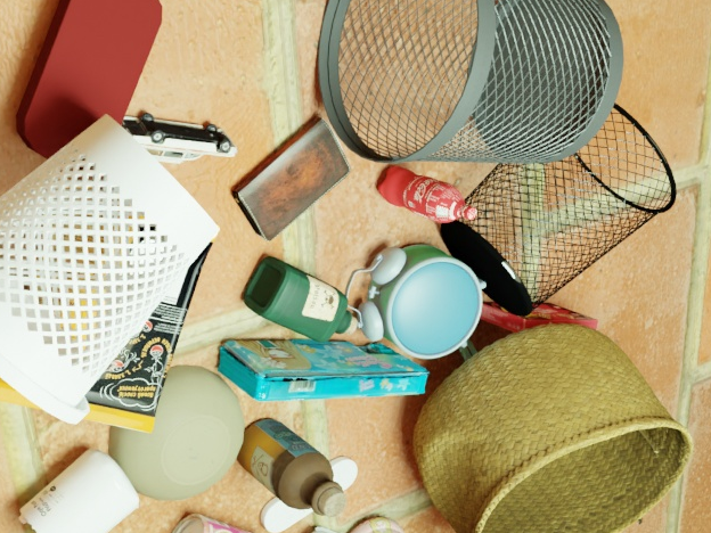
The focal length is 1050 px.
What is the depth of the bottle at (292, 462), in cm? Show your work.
Endpoints: (244, 433), (343, 509)
Real size ≈ 13.6 cm
Size in pixels = √((343 − 244)² + (509 − 433)²) = 125 px
Distance = focal length × real size ÷ size in pixels = 1050 × 13.6 ÷ 125 = 114.2 cm
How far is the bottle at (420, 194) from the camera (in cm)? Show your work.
Endpoints: (380, 176), (476, 217)
Real size ≈ 11.1 cm
Size in pixels = √((476 − 380)² + (217 − 176)²) = 104 px
Distance = focal length × real size ÷ size in pixels = 1050 × 11.1 ÷ 104 = 112.1 cm
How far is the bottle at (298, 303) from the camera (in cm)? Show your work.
Endpoints: (249, 277), (350, 328)
Real size ≈ 12.0 cm
Size in pixels = √((350 − 249)² + (328 − 277)²) = 113 px
Distance = focal length × real size ÷ size in pixels = 1050 × 12.0 ÷ 113 = 111.5 cm
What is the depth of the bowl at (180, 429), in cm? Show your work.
Endpoints: (133, 486), (232, 388)
Real size ≈ 14.7 cm
Size in pixels = √((232 − 133)² + (486 − 388)²) = 139 px
Distance = focal length × real size ÷ size in pixels = 1050 × 14.7 ÷ 139 = 111.0 cm
